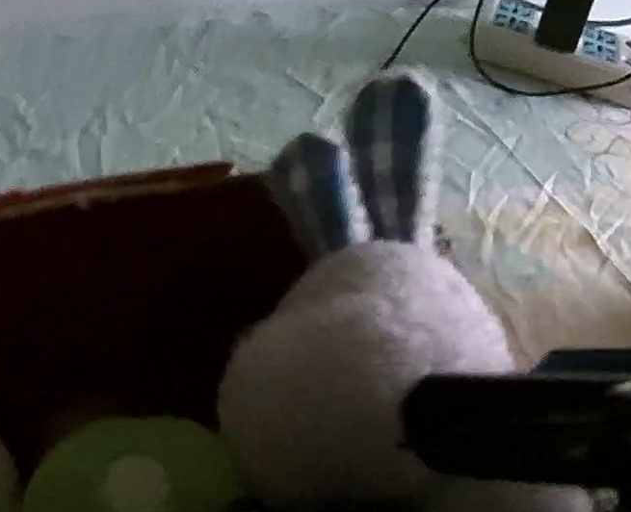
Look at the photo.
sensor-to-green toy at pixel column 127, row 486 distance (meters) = 0.144
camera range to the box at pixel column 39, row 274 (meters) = 0.221
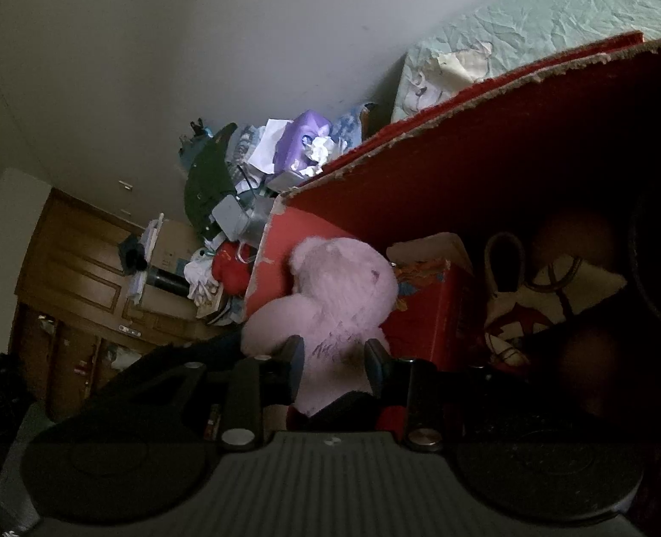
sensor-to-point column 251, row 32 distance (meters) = 0.489
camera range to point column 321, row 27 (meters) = 0.462
